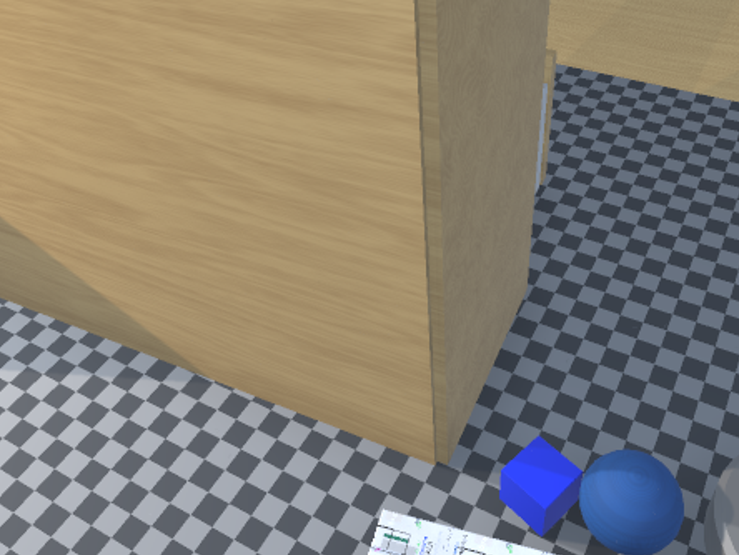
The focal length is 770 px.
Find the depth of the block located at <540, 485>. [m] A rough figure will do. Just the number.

0.45

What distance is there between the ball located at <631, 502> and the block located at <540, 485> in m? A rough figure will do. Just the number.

0.05

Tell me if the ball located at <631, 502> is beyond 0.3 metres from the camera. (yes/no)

Yes.

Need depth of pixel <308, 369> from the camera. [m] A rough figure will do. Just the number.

0.49

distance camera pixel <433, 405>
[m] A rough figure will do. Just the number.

0.46

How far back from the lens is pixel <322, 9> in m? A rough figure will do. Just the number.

0.29

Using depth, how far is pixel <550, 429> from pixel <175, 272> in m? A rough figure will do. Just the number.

0.26

